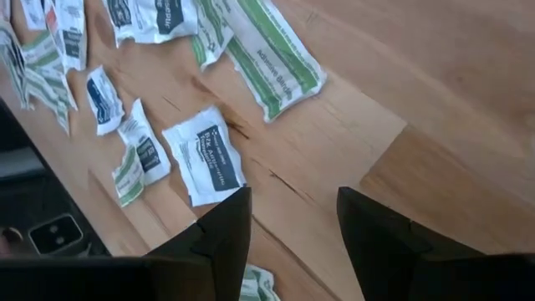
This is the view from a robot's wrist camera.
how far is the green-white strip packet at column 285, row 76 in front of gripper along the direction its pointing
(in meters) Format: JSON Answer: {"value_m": 0.023}
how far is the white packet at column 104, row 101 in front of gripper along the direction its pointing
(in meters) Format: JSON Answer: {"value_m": 0.122}
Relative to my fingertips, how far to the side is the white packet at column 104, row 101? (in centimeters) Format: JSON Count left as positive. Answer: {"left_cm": 14.7}
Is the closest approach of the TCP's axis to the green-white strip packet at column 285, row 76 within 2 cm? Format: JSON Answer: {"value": false}
